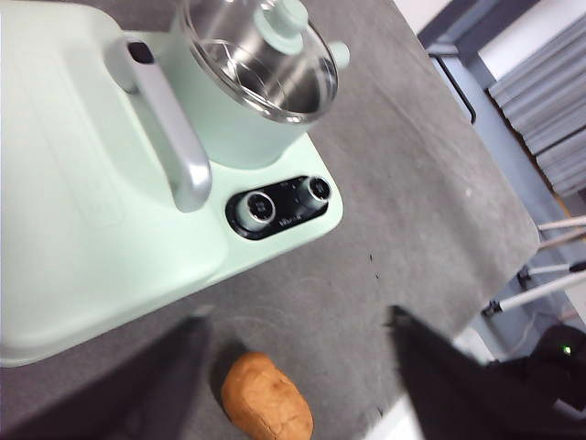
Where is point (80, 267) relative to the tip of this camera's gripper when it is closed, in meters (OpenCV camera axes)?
(-0.137, -0.001, 0.136)

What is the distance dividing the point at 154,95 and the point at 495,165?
793mm

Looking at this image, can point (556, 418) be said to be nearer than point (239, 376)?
Yes

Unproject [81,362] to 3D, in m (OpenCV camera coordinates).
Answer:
(-0.165, 0.107, 0.316)

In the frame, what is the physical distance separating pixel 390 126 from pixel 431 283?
0.282 metres

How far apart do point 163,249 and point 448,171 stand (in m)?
0.608

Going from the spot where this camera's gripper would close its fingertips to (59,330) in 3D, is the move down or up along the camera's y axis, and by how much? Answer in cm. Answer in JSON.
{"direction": "down", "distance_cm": 3.4}

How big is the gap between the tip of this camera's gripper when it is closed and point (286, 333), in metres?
0.316

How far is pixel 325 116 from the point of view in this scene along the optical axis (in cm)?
62.8

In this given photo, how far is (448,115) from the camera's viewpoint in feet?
2.844

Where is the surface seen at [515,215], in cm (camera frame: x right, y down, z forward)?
(43.3, -0.9, 84.2)

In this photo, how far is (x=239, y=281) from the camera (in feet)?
1.384

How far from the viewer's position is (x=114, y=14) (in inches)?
18.76

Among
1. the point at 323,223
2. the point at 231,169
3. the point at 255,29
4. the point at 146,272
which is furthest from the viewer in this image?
the point at 323,223

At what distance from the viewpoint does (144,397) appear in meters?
0.082

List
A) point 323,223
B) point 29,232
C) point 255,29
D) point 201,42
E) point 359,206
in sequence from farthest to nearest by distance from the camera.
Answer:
point 359,206 → point 323,223 → point 255,29 → point 201,42 → point 29,232

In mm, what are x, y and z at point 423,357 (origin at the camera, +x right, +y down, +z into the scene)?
(28, 31, 93)

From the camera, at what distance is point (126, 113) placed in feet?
1.061

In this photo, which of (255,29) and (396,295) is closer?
(255,29)

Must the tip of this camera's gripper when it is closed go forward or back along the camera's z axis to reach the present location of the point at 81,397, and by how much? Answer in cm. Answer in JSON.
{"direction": "back", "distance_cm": 4.5}

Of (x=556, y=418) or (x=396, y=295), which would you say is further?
(x=396, y=295)

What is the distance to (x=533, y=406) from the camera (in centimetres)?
7.2

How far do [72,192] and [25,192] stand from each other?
2.6 centimetres

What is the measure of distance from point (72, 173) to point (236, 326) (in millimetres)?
201

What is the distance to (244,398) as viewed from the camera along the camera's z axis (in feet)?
1.077

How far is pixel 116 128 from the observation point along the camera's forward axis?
313 mm

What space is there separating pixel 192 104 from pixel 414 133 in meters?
0.508
